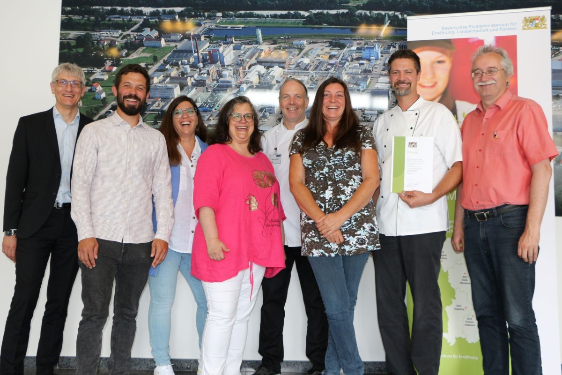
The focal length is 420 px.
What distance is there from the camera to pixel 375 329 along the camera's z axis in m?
3.17

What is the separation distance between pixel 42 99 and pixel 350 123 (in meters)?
2.51

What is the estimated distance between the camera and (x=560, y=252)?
312cm

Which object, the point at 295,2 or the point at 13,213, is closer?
the point at 13,213

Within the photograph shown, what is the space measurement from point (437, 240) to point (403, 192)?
0.33 m

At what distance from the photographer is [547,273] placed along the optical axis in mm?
2764

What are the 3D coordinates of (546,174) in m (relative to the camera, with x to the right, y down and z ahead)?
(1.36, -0.07, 2.14)

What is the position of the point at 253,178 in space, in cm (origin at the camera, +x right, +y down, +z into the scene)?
(-15, -5, 232)

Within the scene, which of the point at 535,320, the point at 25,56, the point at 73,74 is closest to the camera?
the point at 535,320

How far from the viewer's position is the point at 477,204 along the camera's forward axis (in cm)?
227

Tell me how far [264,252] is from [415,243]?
2.82 ft

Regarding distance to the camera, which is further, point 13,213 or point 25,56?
point 25,56

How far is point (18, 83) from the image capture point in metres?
3.36

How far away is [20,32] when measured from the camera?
338cm

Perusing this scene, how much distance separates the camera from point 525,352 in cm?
214

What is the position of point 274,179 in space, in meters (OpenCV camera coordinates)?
(-0.04, -0.04, 2.44)

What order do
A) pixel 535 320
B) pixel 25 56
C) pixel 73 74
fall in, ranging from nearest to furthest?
1. pixel 535 320
2. pixel 73 74
3. pixel 25 56

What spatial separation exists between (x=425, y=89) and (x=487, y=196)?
107 centimetres

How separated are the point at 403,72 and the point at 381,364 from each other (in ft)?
6.93

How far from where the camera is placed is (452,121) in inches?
96.8

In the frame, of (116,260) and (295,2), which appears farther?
(295,2)

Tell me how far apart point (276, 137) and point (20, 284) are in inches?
71.9

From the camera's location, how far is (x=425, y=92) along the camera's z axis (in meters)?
2.99
